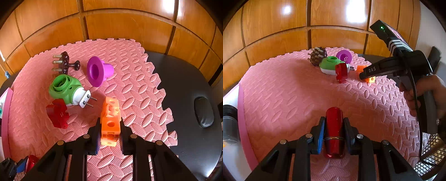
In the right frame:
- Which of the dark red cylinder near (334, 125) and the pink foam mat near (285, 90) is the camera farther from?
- The pink foam mat.
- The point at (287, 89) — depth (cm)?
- 17.7 centimeters.
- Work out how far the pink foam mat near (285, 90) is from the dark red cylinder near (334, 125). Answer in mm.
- 142 millimeters.
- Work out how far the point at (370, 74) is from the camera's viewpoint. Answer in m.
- 0.133 meters.
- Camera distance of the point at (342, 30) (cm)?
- 39.2 centimeters.
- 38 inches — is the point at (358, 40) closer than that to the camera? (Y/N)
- Y.
